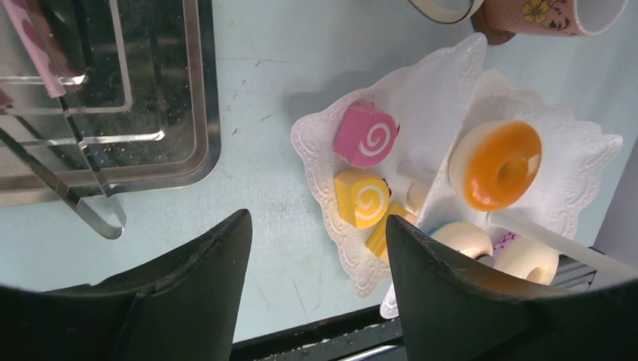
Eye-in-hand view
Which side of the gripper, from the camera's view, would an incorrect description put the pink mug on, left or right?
left

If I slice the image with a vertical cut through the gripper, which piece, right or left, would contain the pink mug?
right

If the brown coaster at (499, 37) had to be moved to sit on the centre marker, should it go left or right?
left

